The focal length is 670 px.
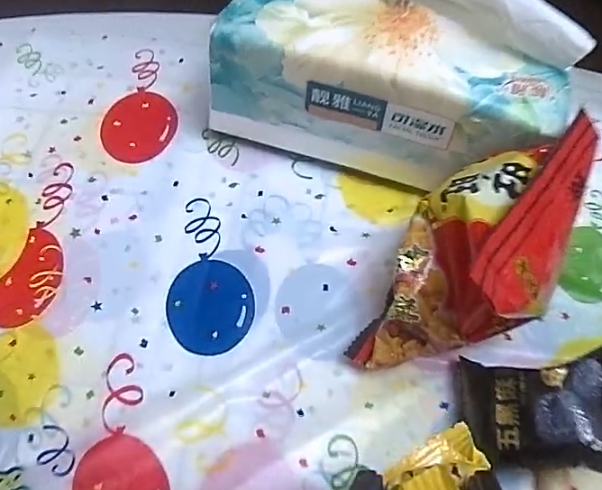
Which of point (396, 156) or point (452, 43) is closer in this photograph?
point (452, 43)

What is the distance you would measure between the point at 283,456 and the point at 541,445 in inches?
3.90

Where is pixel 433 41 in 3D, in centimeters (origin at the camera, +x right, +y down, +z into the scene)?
(5.4, -8.8, 27.5)

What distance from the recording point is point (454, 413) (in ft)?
0.871

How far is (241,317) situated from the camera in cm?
28.4

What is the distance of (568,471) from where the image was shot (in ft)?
0.820

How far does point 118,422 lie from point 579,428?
0.586ft

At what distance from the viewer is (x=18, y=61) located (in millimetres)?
362

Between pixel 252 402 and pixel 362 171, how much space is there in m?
0.130

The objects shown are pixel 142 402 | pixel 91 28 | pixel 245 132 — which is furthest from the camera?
pixel 91 28

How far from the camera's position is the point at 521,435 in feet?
0.763

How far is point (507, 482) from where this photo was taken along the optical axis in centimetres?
24.9

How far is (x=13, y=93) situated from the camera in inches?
13.78

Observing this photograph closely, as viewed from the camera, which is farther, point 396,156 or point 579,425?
point 396,156

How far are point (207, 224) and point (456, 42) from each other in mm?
137

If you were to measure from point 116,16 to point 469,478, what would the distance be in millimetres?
352

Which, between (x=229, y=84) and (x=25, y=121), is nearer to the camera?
(x=229, y=84)

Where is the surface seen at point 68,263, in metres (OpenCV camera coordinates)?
(-0.106, 0.006, 0.293)

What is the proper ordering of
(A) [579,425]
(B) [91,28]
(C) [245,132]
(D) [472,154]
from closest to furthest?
(A) [579,425], (D) [472,154], (C) [245,132], (B) [91,28]

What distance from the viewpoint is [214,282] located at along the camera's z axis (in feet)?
0.960

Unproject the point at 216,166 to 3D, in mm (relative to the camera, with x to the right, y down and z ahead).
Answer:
(-42, -39, 328)

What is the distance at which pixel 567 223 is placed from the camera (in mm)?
247

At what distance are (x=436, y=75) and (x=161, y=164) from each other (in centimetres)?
13.9
